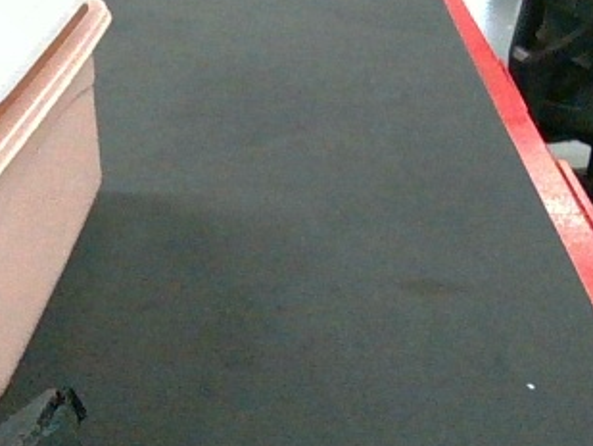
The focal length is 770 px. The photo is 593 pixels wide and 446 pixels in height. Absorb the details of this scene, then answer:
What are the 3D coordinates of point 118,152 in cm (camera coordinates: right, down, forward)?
(-15.7, -6.1, 68.1)

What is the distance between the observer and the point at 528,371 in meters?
0.42

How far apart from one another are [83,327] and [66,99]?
0.444ft

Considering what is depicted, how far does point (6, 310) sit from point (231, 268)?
168 millimetres

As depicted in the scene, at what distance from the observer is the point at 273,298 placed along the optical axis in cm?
48.5

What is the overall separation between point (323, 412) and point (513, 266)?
0.19 m

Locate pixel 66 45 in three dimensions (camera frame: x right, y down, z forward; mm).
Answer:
(-134, -103, 451)

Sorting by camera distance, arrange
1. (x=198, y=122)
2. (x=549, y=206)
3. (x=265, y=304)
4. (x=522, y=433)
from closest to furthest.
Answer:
(x=522, y=433), (x=265, y=304), (x=549, y=206), (x=198, y=122)

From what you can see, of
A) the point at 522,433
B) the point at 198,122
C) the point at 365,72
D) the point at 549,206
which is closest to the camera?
the point at 522,433

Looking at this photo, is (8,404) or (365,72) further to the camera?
(365,72)

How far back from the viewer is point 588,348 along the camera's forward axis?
1.446 feet

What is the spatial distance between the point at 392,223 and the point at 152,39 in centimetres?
52.6

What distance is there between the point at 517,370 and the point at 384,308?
0.09 meters

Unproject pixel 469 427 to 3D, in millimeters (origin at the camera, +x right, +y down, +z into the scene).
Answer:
(89, 105, 391)

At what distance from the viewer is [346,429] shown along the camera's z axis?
391 millimetres

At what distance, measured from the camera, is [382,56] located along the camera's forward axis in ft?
2.99

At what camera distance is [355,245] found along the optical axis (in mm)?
543

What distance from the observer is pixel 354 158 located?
2.208 feet

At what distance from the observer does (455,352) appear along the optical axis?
17.35 inches

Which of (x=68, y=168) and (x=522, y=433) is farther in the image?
(x=68, y=168)

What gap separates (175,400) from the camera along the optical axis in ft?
1.34

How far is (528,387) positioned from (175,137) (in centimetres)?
41.6
